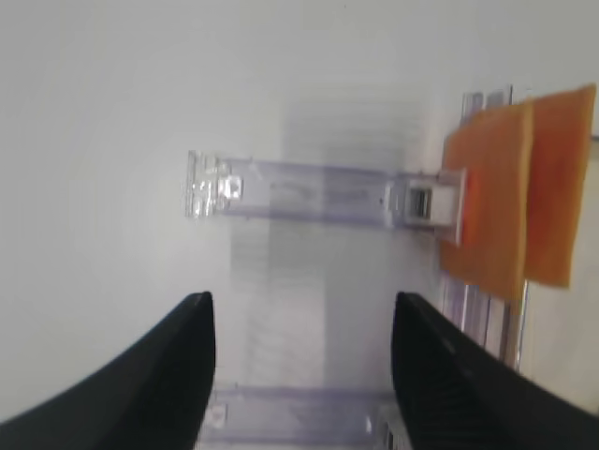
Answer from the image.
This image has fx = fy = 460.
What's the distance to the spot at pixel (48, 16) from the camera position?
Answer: Estimated at 27.7 centimeters.
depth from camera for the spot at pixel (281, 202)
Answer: Maybe 28.9 centimeters.
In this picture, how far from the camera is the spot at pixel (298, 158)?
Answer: Depth: 28.9 centimeters.
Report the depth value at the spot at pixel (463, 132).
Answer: Roughly 26.7 centimeters.
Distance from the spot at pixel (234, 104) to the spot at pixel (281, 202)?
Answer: roughly 6.8 centimeters
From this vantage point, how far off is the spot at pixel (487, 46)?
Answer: Estimated at 29.2 centimeters.
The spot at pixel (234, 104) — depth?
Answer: Estimated at 28.5 centimeters.
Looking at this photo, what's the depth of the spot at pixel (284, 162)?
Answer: I'd say 28.8 centimeters.
